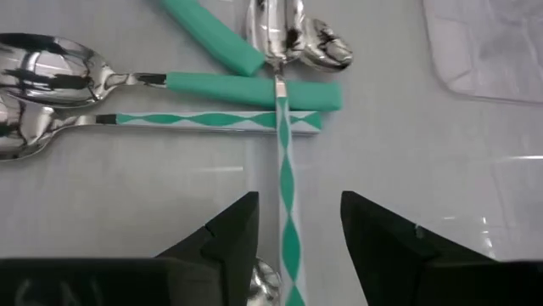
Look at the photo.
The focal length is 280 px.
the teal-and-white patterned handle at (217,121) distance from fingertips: 7.4 cm
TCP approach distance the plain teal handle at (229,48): 8.3 cm
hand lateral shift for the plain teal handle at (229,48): left by 3.7 cm
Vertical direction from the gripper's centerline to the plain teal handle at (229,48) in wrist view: up
